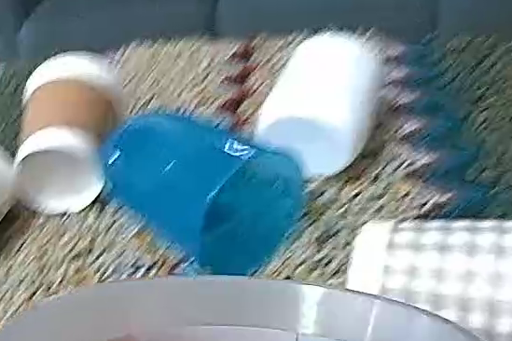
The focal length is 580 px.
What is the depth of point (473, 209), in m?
0.305
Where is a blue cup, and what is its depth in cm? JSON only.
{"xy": [224, 197], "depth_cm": 25.0}
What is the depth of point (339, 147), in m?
0.305
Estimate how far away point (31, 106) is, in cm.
32.9
